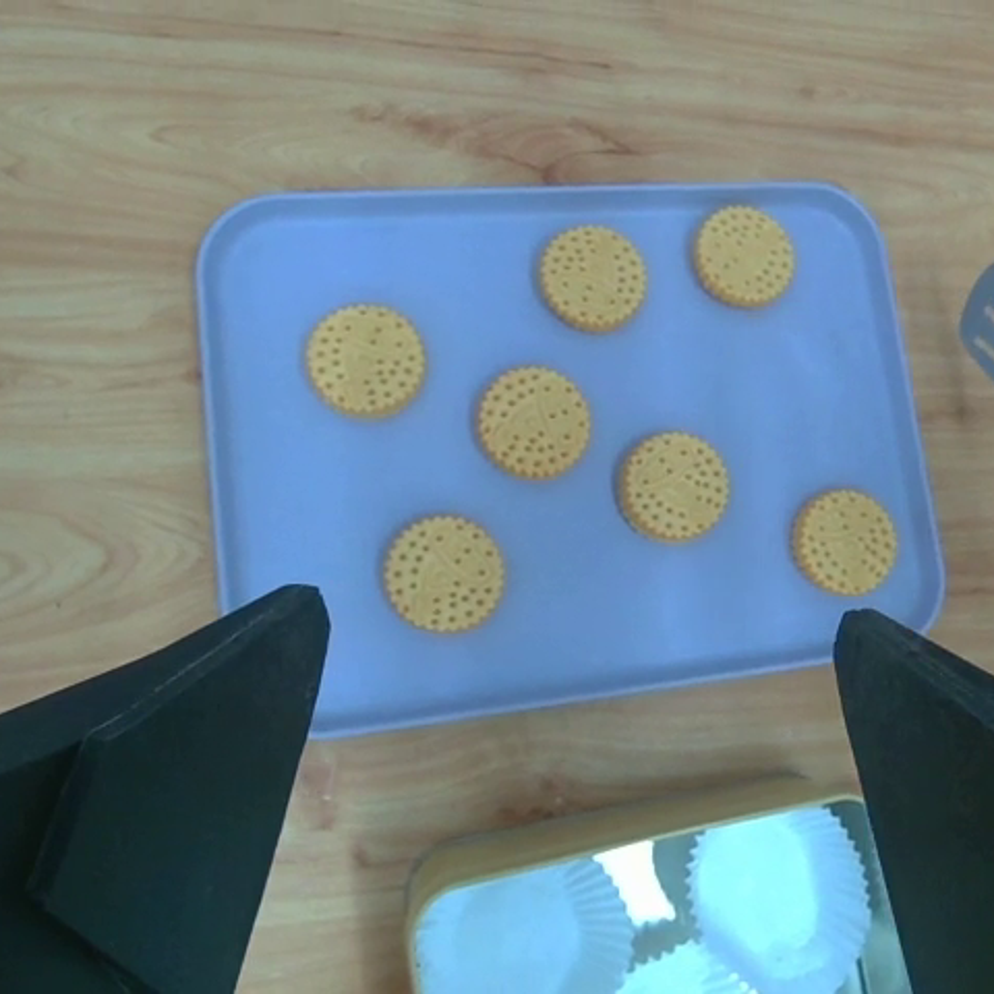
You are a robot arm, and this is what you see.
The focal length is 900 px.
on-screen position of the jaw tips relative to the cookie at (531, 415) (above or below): below
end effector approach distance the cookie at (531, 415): 19 centimeters
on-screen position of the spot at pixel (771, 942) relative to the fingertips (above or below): below
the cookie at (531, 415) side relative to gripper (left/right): left
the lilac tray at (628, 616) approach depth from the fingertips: 13 centimeters
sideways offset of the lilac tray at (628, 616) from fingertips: right: 2 centimeters
